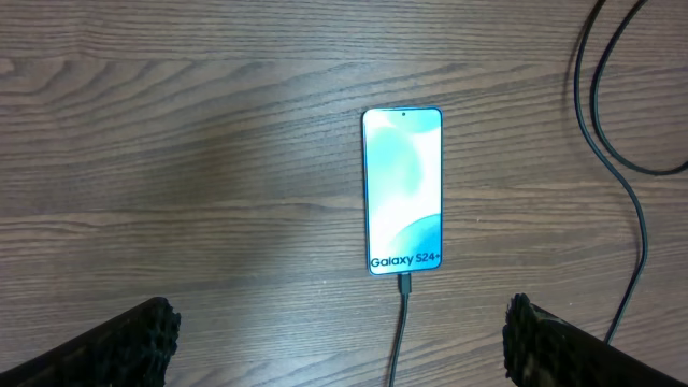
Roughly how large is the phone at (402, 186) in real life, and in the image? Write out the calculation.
Physical span ≈ 15.7 cm
Opposite edges: (402, 108), (402, 272)
Span in the image = 272 - 108 = 164 px
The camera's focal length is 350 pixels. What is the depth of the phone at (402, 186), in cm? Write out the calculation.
Depth = focal length × physical span / span in the image = 350 × 15.7 / 164 = 33.5 cm
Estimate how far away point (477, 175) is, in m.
0.350
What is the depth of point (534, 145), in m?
0.356
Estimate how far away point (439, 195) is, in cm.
33.6
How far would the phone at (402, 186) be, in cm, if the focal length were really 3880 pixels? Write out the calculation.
Depth = focal length × physical span / span in the image = 3880 × 15.7 / 164 = 371.4 cm
